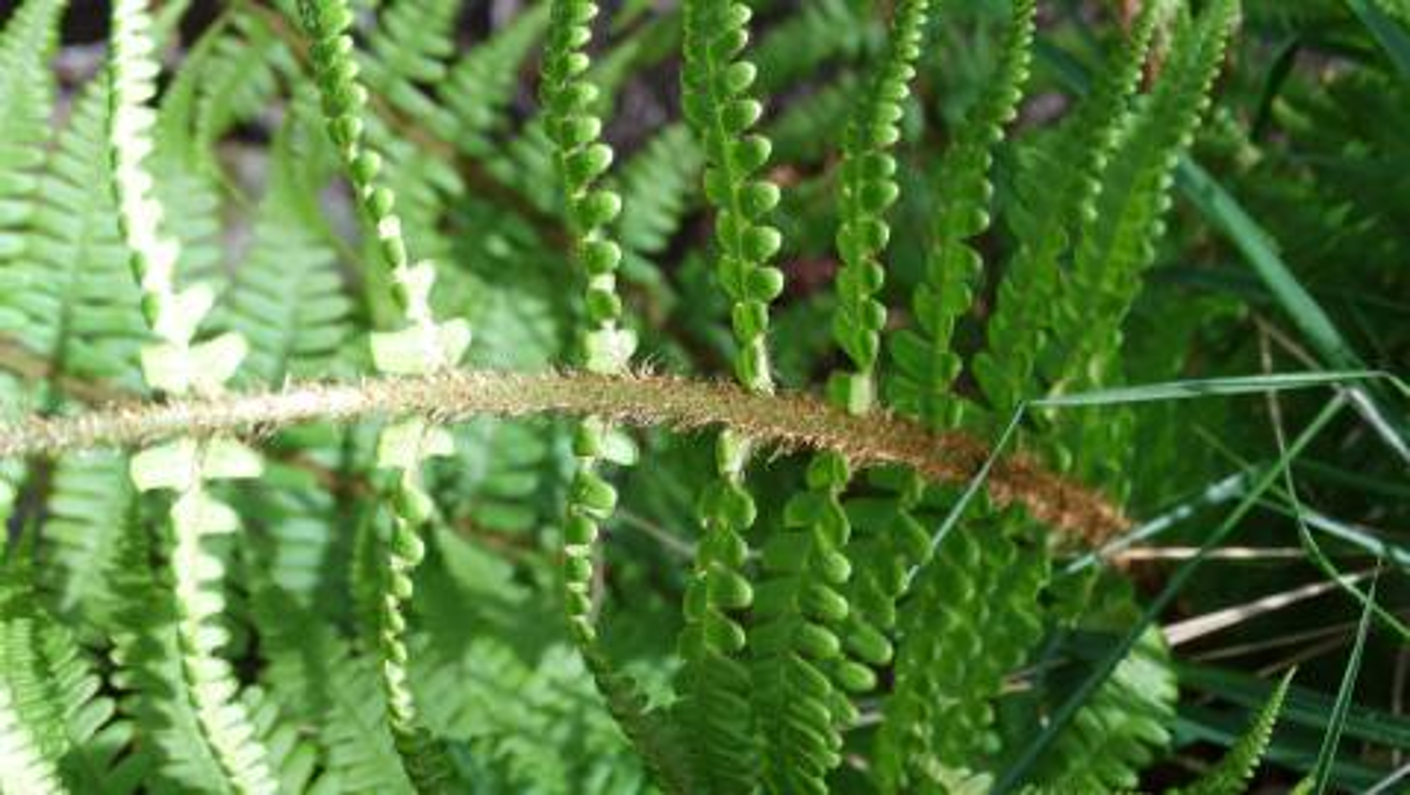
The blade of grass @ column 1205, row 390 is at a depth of 56 centimeters.
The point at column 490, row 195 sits 79 centimeters from the camera.
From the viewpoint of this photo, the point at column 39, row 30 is 68 centimeters away.
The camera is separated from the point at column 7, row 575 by 60 centimeters.
